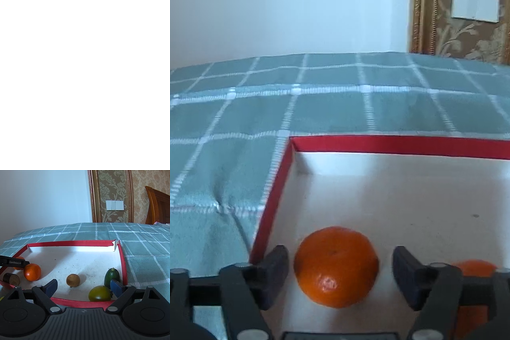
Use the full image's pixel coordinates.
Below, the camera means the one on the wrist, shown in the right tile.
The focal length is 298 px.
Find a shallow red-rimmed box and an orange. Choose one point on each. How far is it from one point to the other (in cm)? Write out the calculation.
Shallow red-rimmed box: pixel (436, 145), depth ≈ 22.9 cm
Orange: pixel (336, 267), depth ≈ 12.9 cm
Difference in the image plane ≈ 10.3 cm
Depth difference = 22.9 - 12.9 = 10.0 cm
Straight-line distance = √(difference in the image plane² + depth difference²) = √(10.3² + 10.0²) = 14.4 cm
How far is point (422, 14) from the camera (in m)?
0.650
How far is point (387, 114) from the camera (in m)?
0.333
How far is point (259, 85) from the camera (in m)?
0.386
